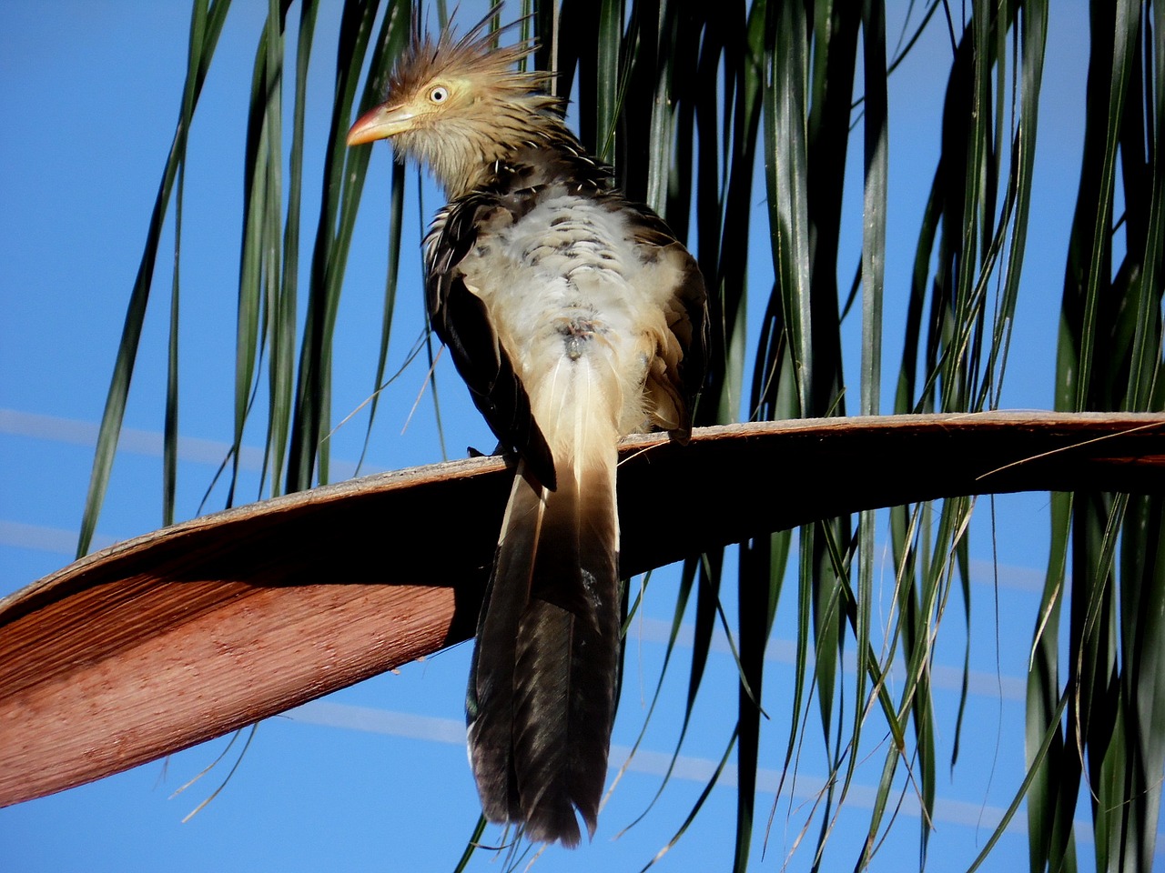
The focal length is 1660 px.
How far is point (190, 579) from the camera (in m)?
0.48
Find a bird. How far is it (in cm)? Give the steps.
Position in the image: (545, 391)
Opposite edges: (493, 13), (574, 845)
Apparent size = sqrt((574 - 493)^2 + (845 - 13)^2) = 836 px
Physical size ≈ 34.0 cm
Depth = focal length * physical size / apparent size = 1660 * 34.0 / 836 = 67.5 cm
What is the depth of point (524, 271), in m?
0.71
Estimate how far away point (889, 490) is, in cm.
50.4
